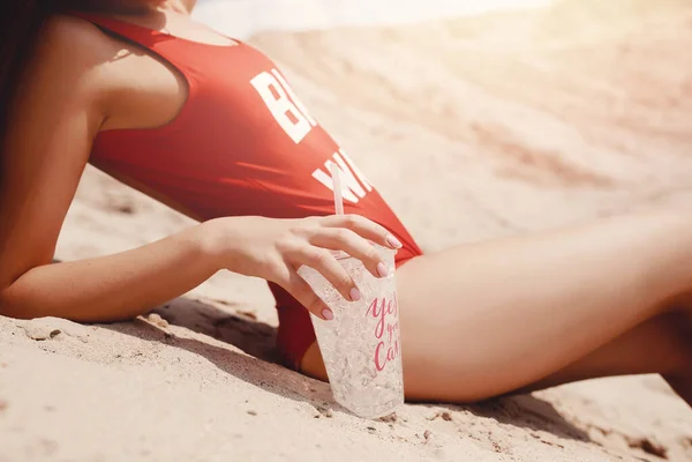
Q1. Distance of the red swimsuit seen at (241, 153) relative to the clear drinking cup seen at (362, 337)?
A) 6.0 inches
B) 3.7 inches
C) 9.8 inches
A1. C

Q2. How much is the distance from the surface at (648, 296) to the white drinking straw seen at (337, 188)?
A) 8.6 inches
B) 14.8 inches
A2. B

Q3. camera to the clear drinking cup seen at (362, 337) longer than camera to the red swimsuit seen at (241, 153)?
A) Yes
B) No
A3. B

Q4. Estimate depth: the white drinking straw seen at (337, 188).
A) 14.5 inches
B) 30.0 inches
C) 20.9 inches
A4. B

